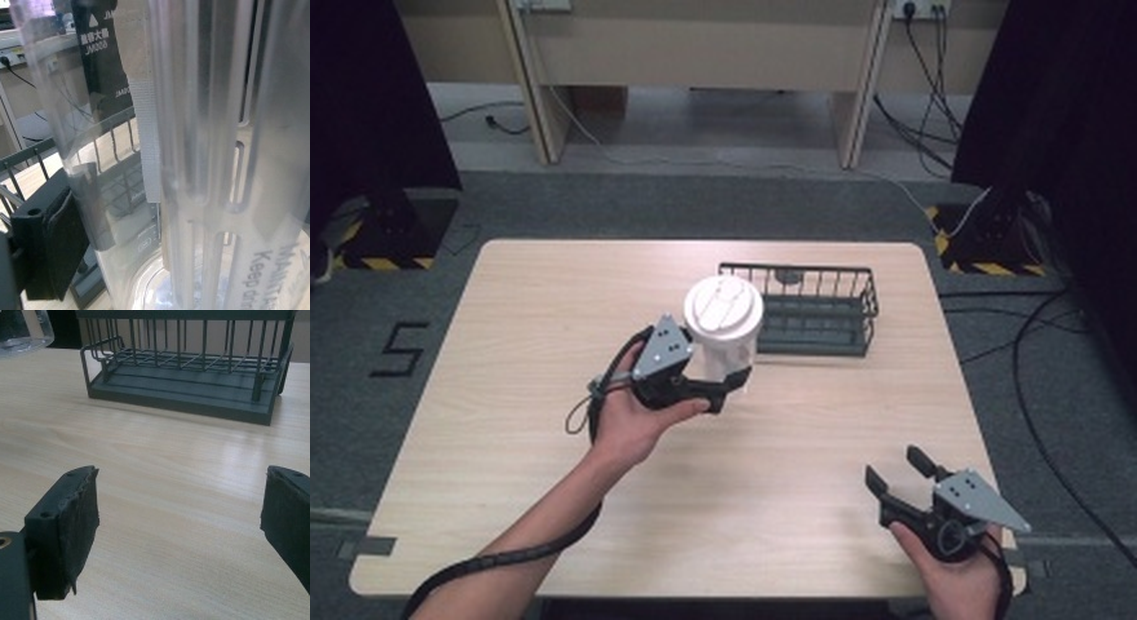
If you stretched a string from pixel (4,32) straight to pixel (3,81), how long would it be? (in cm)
25
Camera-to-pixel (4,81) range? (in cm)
147
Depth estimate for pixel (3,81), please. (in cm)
146
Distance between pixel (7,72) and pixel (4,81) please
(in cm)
5
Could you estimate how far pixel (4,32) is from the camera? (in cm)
148
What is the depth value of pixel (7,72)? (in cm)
146
